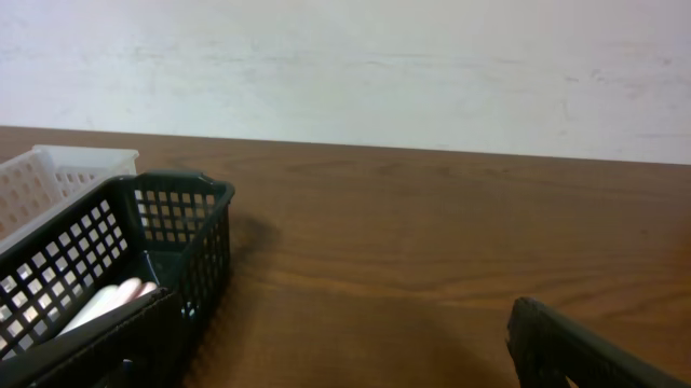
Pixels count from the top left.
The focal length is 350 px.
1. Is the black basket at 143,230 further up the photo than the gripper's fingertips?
yes
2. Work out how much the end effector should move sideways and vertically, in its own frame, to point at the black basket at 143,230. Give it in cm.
left by 20.0 cm, down by 10.7 cm
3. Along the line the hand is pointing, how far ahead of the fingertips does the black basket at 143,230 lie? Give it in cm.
22.7 cm
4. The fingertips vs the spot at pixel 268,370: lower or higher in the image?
higher
